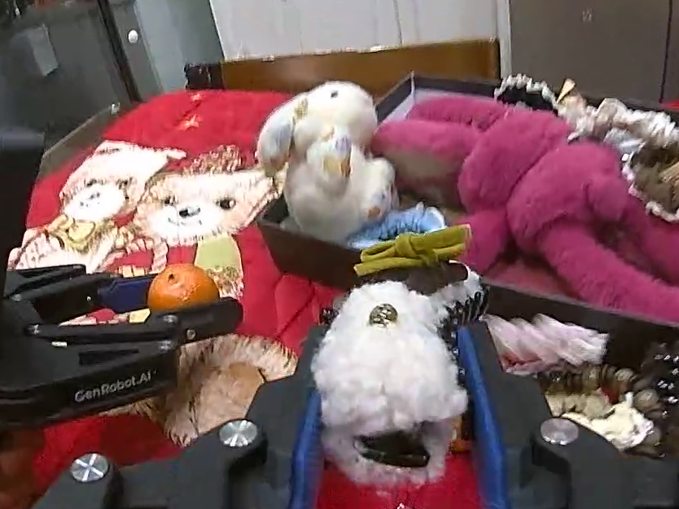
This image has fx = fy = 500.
### Which way should a wrist camera swing, right or left, to re-center its view from the orange at 183,285 to the fluffy white plush at 382,376?
A: right
B: left
A

### Would pushing the fluffy white plush at 382,376 to the left, as seen from the camera, move it toward the orange at 183,285?
A: yes
B: no
A

